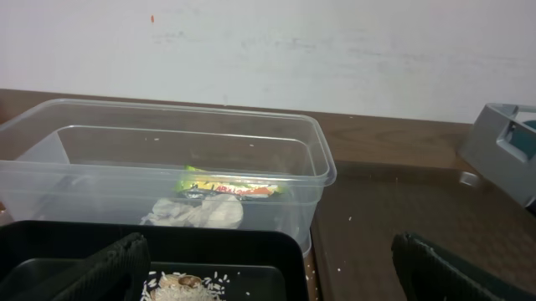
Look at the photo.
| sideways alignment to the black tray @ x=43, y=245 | Left: 21.1 centimeters |
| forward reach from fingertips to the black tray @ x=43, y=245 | 11.5 centimeters |
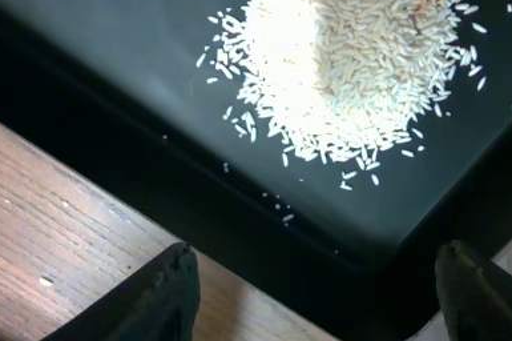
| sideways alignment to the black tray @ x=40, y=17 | Left: 11.6 centimeters |
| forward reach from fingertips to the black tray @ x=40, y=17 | 11.0 centimeters |
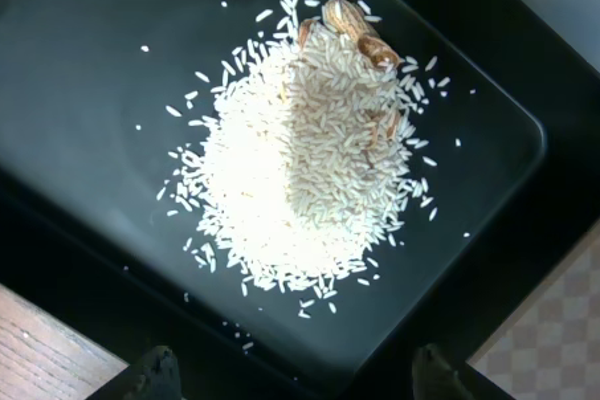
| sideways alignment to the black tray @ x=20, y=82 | Left: 11.4 centimeters |
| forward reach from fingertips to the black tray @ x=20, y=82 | 11.4 centimeters |
